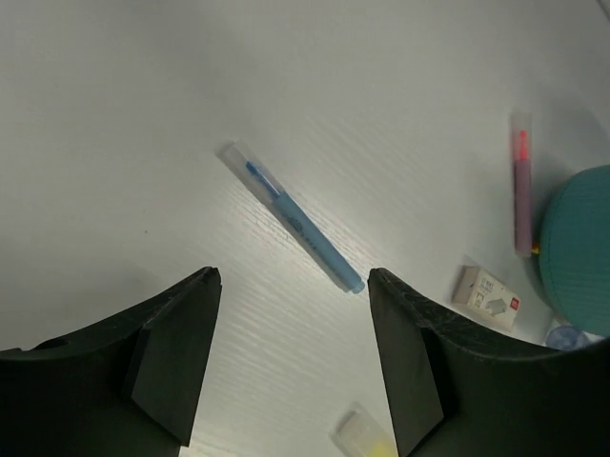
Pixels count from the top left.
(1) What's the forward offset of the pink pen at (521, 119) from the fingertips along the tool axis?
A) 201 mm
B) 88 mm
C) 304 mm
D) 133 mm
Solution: A
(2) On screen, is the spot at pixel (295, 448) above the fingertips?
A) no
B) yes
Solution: A
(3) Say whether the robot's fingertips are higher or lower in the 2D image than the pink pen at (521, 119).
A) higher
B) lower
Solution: B
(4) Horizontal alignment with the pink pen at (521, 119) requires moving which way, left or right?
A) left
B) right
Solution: B
